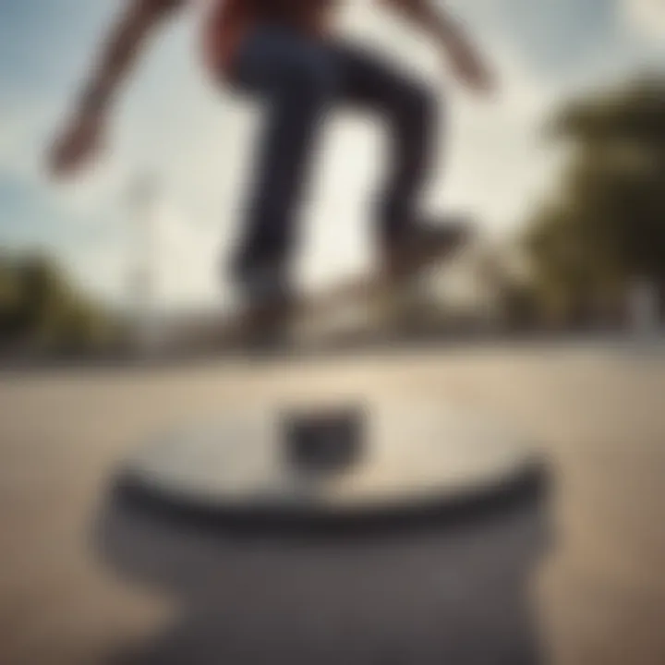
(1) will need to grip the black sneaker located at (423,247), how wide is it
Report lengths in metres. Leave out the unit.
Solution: 0.11
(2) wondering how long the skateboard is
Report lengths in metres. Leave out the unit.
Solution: 0.73
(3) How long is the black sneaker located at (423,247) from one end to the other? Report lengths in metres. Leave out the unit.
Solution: 0.26
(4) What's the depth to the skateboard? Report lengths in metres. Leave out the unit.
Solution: 3.44
